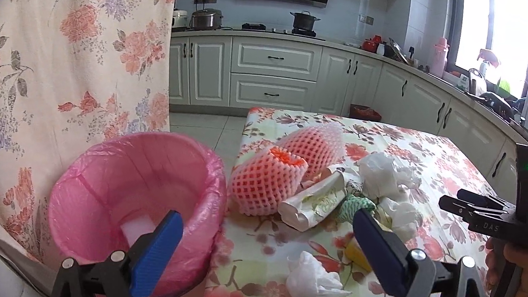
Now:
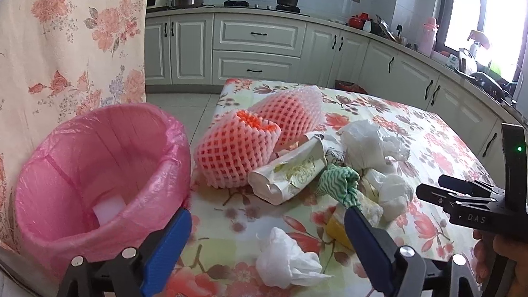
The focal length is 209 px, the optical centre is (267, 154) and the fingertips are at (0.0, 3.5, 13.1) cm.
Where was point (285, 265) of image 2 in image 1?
[313, 283]
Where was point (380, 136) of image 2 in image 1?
[394, 168]
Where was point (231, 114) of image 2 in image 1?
[260, 147]
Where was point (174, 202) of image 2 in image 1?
[214, 229]
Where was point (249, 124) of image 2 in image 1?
[282, 160]
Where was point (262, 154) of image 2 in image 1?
[291, 186]
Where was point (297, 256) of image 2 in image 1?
[322, 276]
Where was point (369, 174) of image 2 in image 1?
[384, 202]
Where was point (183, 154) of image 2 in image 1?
[222, 186]
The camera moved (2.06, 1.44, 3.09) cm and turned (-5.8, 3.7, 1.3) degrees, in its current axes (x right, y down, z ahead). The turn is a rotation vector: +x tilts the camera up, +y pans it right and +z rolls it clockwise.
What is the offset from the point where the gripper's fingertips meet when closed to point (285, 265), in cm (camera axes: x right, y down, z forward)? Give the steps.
In image 1: (313, 283)
Lens distortion: too large to triangulate
Depth ≈ 15.3 cm
Right of the camera ≈ 1.4 cm
Down from the camera ≈ 9.1 cm
From the fingertips = (right, down, depth) - fingertips = (1.4, 9.1, 15.3) - (0.0, 3.5, 13.1) = (1.4, 5.6, 2.2) cm
Would the fingertips close on that exact spot? no
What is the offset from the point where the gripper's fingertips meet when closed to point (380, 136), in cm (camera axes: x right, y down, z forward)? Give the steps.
In image 1: (394, 168)
Lens distortion: too large to triangulate
Depth ≈ 28.4 cm
Right of the camera ≈ 17.0 cm
Down from the camera ≈ -2.6 cm
From the fingertips = (right, down, depth) - fingertips = (17.0, -2.6, 28.4) - (0.0, 3.5, 13.1) = (17.0, -6.1, 15.3) cm
Would the fingertips close on that exact spot? no
